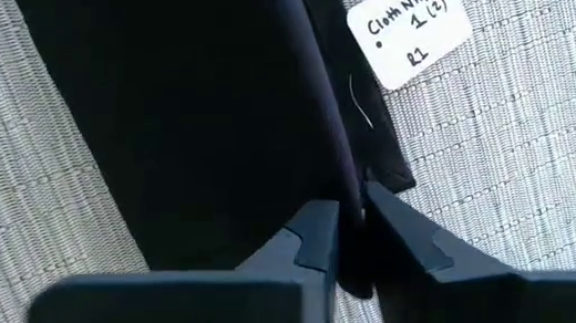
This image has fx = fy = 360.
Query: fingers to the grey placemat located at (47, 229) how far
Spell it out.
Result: twelve centimetres
